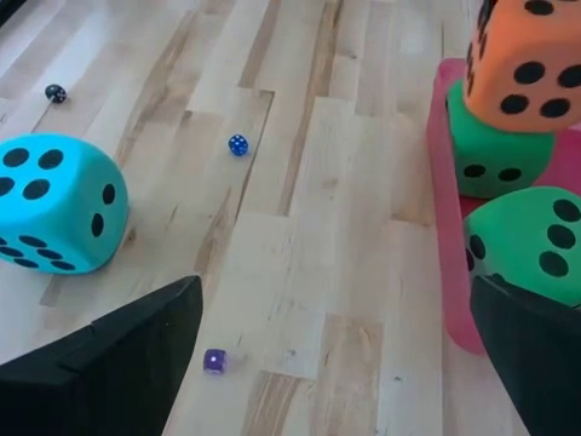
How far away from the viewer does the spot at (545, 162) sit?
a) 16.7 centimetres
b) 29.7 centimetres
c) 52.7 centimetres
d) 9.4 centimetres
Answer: b
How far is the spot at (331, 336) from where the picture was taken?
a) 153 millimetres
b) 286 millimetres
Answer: b
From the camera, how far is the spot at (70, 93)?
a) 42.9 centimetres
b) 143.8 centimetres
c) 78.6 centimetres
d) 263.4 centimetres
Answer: a
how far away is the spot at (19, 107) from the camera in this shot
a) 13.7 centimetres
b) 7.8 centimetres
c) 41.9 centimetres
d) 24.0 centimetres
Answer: c
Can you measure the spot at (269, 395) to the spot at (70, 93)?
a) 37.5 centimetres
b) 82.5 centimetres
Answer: a
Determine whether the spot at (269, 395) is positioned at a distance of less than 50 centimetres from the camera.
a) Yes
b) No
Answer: a
